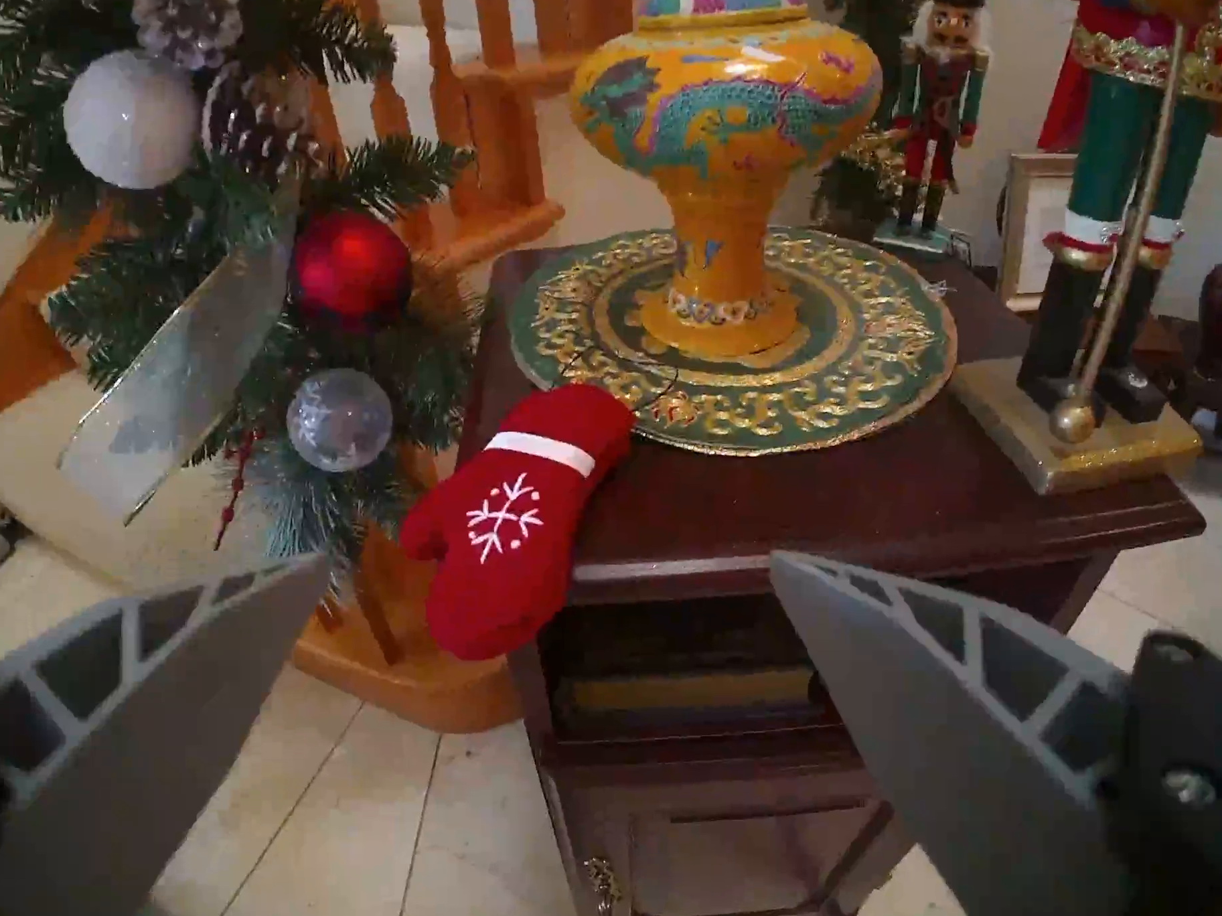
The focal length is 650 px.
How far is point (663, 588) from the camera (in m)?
0.253
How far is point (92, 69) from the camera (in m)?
0.280
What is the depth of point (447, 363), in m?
0.462
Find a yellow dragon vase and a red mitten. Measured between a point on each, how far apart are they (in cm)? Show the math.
Yellow dragon vase: at (730, 90), depth ≈ 25.2 cm
Red mitten: at (498, 523), depth ≈ 24.5 cm
Gap in the image plane ≈ 19.3 cm
Depth gap = 25.2 - 24.5 = 0.7 cm
Distance = √(gap in the image plane² + depth gap²) = √(19.3² + 0.7²) = 19.3 cm
